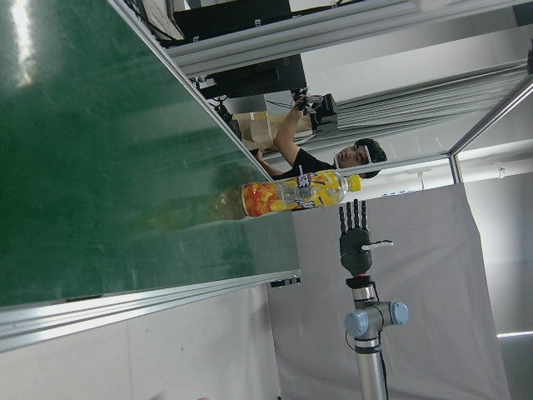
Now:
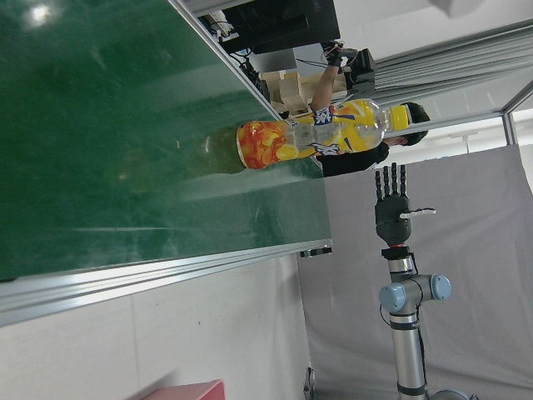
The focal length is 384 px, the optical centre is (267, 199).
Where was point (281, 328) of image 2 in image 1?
[253, 357]
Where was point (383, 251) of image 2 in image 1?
[347, 280]
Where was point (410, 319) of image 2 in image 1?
[372, 343]
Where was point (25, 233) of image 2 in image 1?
[112, 262]
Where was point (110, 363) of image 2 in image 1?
[110, 383]
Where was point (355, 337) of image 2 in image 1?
[322, 364]
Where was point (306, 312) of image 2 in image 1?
[276, 342]
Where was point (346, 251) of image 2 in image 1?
[313, 281]
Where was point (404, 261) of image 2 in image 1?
[366, 289]
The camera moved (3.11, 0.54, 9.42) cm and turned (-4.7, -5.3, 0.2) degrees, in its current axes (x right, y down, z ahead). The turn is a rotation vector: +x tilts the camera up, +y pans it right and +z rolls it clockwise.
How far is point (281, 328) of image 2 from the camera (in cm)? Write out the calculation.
Same point in image 1: (253, 357)
Lens distortion: small
With the camera's turn undone = (253, 357) rotated by (4.7, 5.3, -0.2) degrees = (289, 321)
Parallax in x = 289 − 281 = 8 px, too small to triangulate
Estimated depth ≈ 129.3 cm
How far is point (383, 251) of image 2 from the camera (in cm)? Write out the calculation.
Same point in image 1: (347, 280)
Lens distortion: small
With the camera's turn undone = (347, 280) rotated by (4.7, 5.3, -0.2) degrees = (384, 249)
Parallax in y = 249 − 251 = -2 px, too small to triangulate
Estimated depth ≈ 124.0 cm
